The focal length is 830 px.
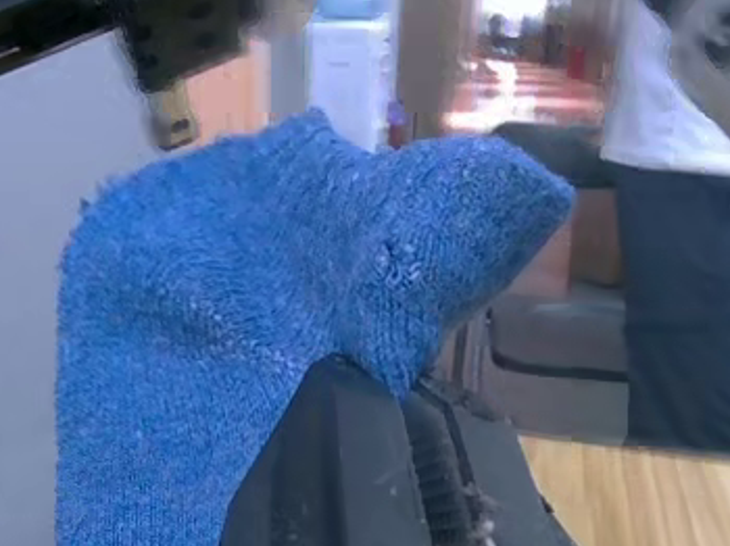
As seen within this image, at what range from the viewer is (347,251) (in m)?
0.102

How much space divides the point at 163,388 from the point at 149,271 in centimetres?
1.9

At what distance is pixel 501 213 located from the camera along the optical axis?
9.4 cm

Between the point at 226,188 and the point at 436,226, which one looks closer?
the point at 436,226

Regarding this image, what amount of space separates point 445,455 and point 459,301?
0.077ft

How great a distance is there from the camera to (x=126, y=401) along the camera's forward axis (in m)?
0.118

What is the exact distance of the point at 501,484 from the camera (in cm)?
7.2

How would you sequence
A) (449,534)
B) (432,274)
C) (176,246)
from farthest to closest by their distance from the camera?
1. (176,246)
2. (432,274)
3. (449,534)

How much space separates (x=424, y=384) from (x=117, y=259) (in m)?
0.064

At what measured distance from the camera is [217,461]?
111mm

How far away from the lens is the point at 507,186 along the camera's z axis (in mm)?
95

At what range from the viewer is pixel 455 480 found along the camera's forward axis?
71mm

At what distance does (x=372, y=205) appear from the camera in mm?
102

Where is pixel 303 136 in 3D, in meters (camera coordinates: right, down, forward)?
(-0.010, -0.021, 0.131)

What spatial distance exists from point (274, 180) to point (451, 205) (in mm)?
42

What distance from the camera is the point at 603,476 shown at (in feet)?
1.360

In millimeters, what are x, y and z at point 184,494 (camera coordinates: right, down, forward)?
(-25, 30, 108)

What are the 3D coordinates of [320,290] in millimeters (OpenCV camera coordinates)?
(-6, 2, 105)

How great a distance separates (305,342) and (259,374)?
0.012 m

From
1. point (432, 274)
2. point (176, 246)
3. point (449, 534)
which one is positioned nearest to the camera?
point (449, 534)

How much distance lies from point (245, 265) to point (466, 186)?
0.131 feet

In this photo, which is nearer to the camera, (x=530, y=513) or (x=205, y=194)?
(x=530, y=513)
